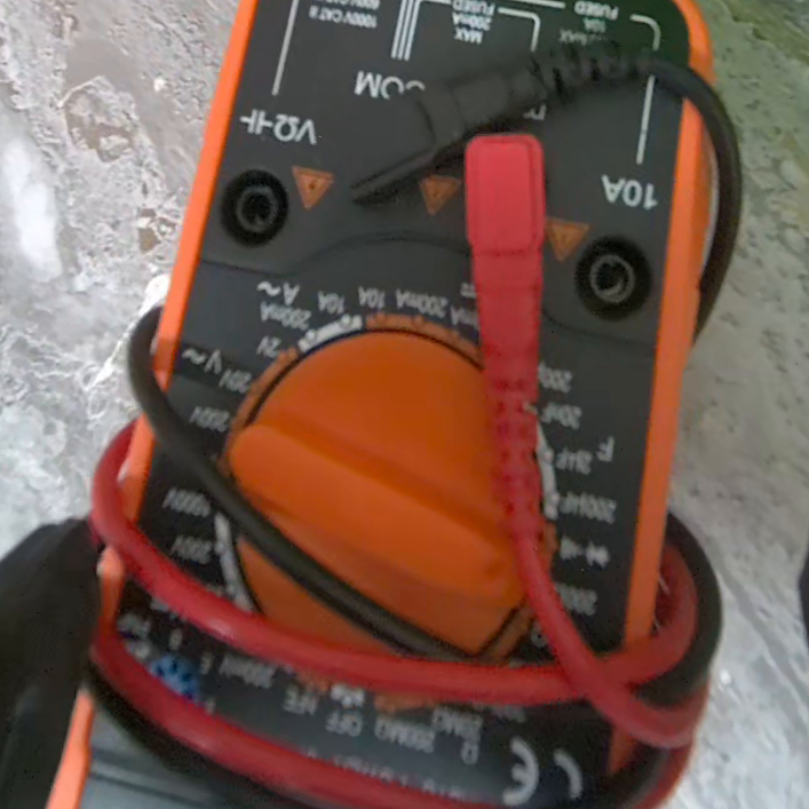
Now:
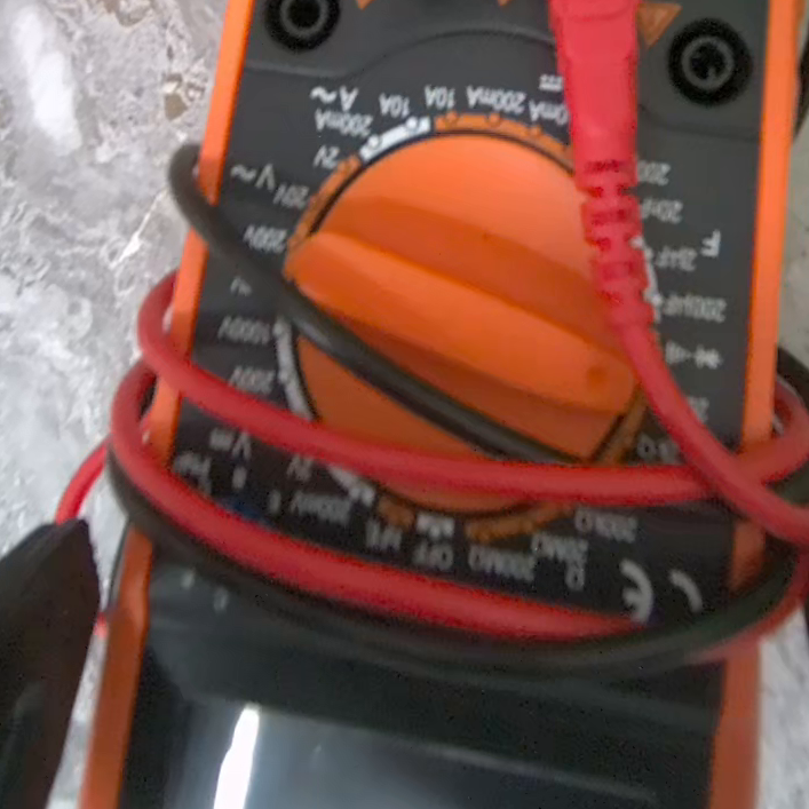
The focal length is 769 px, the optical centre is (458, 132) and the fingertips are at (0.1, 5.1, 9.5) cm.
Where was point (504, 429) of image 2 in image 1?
[410, 626]
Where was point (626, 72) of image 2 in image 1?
[532, 300]
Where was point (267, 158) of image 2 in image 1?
[215, 344]
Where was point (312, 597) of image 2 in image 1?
[233, 774]
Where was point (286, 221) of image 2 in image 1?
[229, 404]
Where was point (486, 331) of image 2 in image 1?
[400, 526]
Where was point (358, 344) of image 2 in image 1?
[285, 543]
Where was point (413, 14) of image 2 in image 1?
[353, 217]
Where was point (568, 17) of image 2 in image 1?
[481, 252]
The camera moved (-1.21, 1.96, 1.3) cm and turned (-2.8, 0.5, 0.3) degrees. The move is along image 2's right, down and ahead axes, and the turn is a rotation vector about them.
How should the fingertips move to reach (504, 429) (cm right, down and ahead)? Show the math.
Match in image 1: (410, 626)
Lens distortion: small, but non-square pixels can throw off triangulation
Depth ≈ 8.6 cm
Right of the camera ≈ 0.5 cm
Down from the camera ≈ 3.1 cm
Offset = (right, down, depth) - fingertips = (0.5, 3.1, 8.6) - (0.1, 5.1, 9.5) = (0.4, -2.0, -0.9) cm
Between the fingers? no
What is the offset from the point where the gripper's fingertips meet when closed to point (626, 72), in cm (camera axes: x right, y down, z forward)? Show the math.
Match in image 1: (532, 300)
Lens distortion: small, but non-square pixels can throw off triangulation
Depth ≈ 9.0 cm
Right of the camera = (x - centre x) * depth / focal length = (626 - 458) * 9.0 / 769 = 2.0 cm
Down from the camera = (y - centre y) * depth / focal length = (72 - 132) * 9.0 / 769 = -0.7 cm
Offset = (right, down, depth) - fingertips = (2.0, -0.7, 9.0) - (0.1, 5.1, 9.5) = (1.9, -5.8, -0.5) cm
Between the fingers? no
